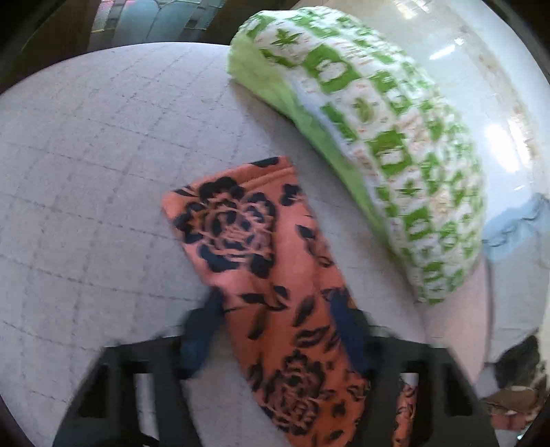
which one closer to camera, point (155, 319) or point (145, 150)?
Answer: Point (155, 319).
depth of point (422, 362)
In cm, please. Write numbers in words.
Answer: Six centimetres.
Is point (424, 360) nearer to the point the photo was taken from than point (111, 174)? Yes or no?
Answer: Yes.
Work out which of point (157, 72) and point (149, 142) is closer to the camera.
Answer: Point (149, 142).
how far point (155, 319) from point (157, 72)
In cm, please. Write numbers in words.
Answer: Twenty-two centimetres.
